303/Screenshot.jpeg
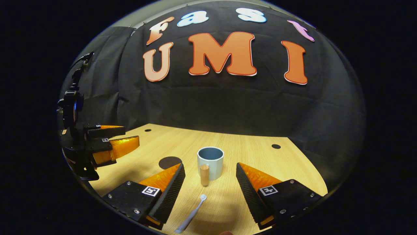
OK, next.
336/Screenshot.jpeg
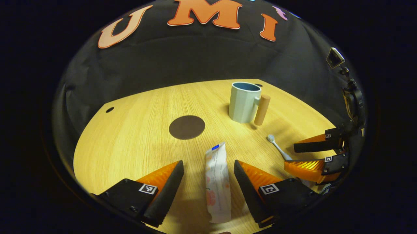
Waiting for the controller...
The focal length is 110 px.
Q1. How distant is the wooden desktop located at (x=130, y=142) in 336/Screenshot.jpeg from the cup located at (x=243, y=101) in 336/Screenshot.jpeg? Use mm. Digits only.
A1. 308

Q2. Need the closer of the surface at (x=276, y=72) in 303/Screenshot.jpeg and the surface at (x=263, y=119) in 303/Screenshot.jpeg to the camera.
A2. surface at (x=276, y=72) in 303/Screenshot.jpeg

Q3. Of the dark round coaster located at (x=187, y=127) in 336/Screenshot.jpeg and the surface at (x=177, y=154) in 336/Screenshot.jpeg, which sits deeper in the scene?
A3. dark round coaster located at (x=187, y=127) in 336/Screenshot.jpeg

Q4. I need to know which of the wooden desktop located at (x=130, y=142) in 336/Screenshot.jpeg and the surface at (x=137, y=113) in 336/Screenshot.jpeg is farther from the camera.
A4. surface at (x=137, y=113) in 336/Screenshot.jpeg

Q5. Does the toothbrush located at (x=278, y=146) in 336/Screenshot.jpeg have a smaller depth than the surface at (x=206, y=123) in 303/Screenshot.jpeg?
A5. yes

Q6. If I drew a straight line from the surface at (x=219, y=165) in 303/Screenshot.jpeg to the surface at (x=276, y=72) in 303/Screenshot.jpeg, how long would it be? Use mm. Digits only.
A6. 579

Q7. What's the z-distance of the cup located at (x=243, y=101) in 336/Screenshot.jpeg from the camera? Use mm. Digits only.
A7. 224

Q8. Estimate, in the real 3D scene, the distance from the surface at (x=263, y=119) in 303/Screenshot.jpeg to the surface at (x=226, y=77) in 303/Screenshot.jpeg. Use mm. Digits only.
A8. 355

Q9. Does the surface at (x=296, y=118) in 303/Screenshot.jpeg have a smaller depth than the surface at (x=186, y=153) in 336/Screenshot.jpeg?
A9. no

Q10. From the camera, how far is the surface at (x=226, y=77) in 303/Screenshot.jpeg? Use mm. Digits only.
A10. 530

